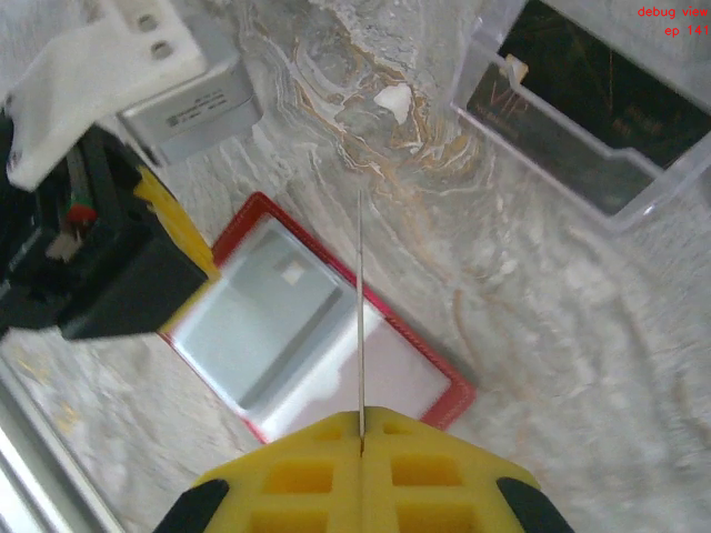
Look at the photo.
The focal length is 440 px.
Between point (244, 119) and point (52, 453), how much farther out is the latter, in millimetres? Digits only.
122

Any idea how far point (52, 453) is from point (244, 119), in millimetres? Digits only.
263

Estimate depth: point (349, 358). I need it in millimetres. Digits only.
231

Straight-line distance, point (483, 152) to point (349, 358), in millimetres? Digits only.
126

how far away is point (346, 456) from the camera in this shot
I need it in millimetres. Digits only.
70

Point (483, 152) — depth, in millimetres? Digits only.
218

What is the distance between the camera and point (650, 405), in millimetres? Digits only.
196

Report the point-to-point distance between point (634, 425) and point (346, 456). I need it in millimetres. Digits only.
186

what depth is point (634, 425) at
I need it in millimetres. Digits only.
197

